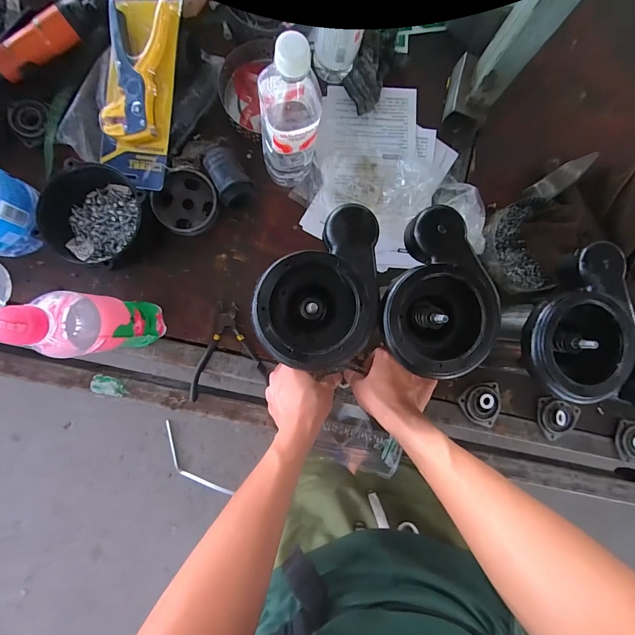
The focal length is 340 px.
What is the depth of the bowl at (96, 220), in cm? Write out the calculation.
Endpoints: (36, 213), (142, 213)
Physical size ~ 13.9 cm
Size in pixels = 142 - 36 = 106 px
Distance from the camera = focal length * physical size / size in pixels = 340 * 13.9 / 106 = 44.6 cm
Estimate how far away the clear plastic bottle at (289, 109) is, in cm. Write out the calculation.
Endpoints: (284, 31), (296, 185)
Physical size ~ 18.1 cm
Size in pixels = sqrt((296 - 284)**2 + (185 - 31)**2) = 154 px
Distance from the camera = focal length * physical size / size in pixels = 340 * 18.1 / 154 = 40.0 cm
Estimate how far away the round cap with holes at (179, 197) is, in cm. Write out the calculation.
Endpoints: (186, 165), (187, 236)
Physical size ~ 9.9 cm
Size in pixels = sqrt((187 - 186)**2 + (236 - 165)**2) = 71 px
Distance from the camera = focal length * physical size / size in pixels = 340 * 9.9 / 71 = 47.4 cm
